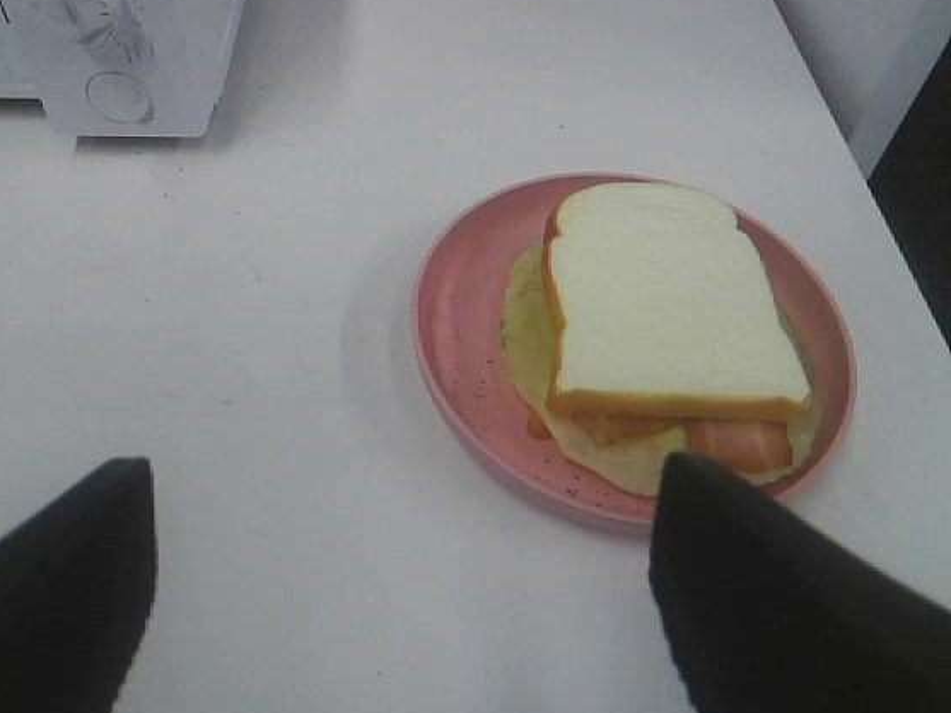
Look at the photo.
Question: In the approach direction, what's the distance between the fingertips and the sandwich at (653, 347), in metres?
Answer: Projected onto the approach axis, the distance from the fingertips to the sandwich at (653, 347) comes to 0.239 m.

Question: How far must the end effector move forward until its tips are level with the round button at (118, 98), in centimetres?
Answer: Projected onto the approach axis, the distance from the fingertips to the round button at (118, 98) comes to 40.7 cm.

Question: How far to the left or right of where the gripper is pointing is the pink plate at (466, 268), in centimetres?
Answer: The left/right gap between the gripper fingers and the pink plate at (466, 268) measures 4.0 cm right.

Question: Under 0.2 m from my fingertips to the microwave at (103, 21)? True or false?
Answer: false

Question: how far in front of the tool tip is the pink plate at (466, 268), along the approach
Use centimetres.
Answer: Measured along the approach axis, the fingertips are short of the pink plate at (466, 268) by 32.8 cm.

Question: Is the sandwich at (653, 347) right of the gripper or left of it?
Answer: With the gripper as reference, the sandwich at (653, 347) sits to the right.

